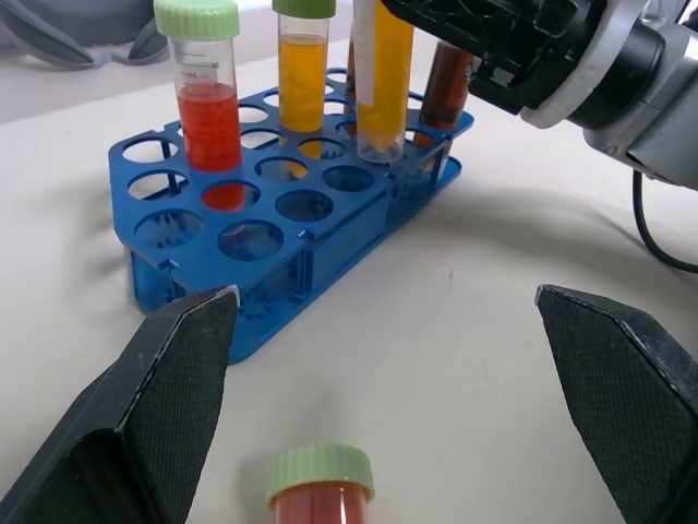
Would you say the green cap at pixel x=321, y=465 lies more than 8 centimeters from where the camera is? yes
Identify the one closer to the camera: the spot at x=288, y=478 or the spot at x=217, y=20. The spot at x=288, y=478 is closest.
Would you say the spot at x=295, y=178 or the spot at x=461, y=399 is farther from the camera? The spot at x=295, y=178, by depth.
